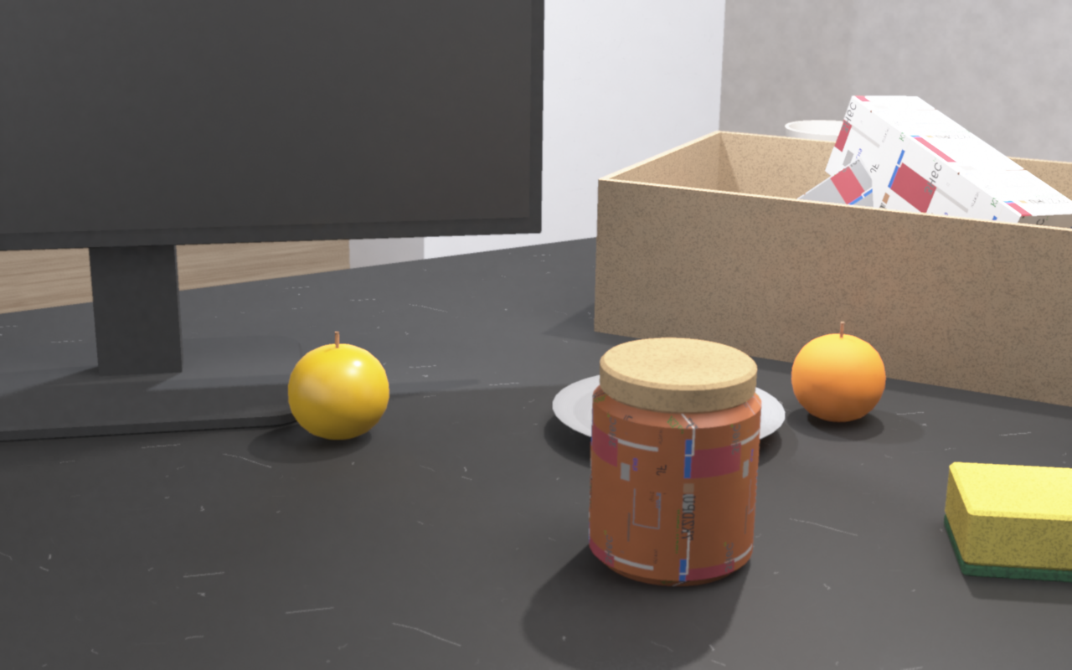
Find the depth of the point at 1060,374. A rough figure will do.
=> 97 cm
When you look at this photo, can you tell me which of the two, the point at 738,229 or the jar near 674,461, is positioned farther away from the camera that took it?
=> The point at 738,229
How much is the distance from the jar near 674,461 to the point at 20,255? A rough figure will do.
=> 394 cm
What's the straight distance from the point at 738,229 over to the point at 1060,374? A rough figure will do.
=> 24 cm
